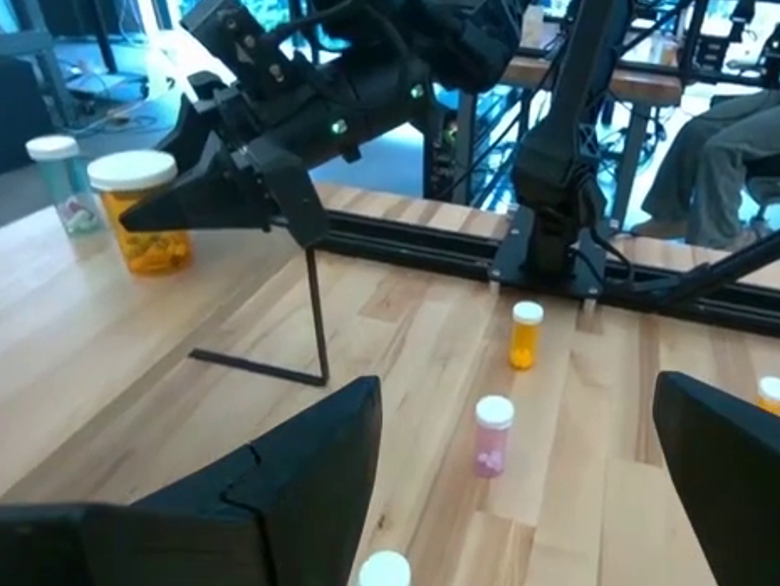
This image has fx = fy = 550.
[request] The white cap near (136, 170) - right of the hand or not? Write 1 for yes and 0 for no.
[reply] 0
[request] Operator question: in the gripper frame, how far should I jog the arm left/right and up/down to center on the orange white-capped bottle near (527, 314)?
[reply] The gripper should go 4.1 centimeters to the right and 11.9 centimeters down.
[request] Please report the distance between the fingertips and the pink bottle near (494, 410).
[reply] roughly 27.7 centimeters
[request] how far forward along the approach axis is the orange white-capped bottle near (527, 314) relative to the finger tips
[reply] Close to 35.6 centimeters.
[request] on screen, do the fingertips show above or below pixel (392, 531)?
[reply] In the picture, the fingertips are above pixel (392, 531).
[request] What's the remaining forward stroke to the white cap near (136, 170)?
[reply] 22.0 centimeters along the approach axis.
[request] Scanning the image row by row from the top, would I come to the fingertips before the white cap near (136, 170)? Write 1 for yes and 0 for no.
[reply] 0.
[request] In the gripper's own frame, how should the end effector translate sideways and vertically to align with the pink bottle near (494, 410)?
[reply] Aligning the claw with the pink bottle near (494, 410) in the gripper frame takes 0.7 centimeters to the right and 14.5 centimeters down.
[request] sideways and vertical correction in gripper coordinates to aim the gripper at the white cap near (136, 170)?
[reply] To line the gripper up with the white cap near (136, 170) in its own frame, it should move 20.1 centimeters to the left and 2.2 centimeters up.
